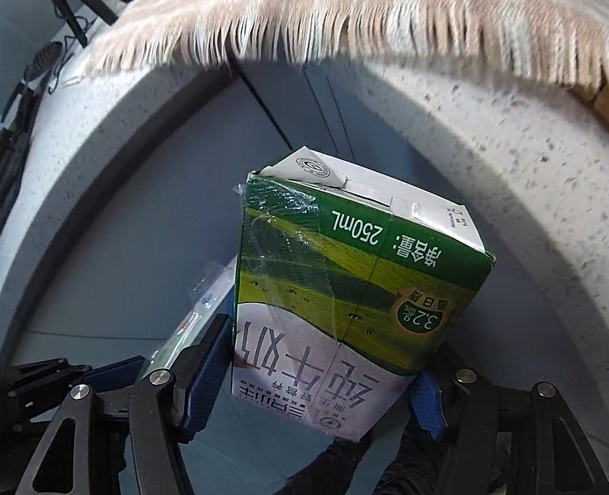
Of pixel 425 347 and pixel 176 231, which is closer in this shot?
pixel 425 347

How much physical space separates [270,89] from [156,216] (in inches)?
6.94

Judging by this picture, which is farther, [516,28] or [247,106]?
[247,106]

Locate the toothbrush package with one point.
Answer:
[204, 306]

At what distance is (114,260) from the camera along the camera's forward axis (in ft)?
0.966

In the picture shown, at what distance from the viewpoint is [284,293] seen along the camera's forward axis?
8.3cm

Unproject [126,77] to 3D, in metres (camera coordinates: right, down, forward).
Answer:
(-0.130, -0.121, 0.158)

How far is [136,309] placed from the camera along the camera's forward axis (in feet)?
1.328

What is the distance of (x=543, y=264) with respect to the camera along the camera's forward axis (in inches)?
2.86

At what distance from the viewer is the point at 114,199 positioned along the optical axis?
0.233 m

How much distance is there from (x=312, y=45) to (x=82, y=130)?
181 millimetres

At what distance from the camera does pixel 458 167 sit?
9.2cm

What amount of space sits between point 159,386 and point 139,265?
312 mm

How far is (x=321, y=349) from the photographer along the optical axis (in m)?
0.087

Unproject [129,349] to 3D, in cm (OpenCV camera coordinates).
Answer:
(-34.8, 20.3, 48.6)

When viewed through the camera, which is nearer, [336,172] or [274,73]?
[336,172]

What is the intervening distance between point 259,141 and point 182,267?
214 millimetres

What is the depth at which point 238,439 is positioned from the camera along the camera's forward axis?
0.865 m
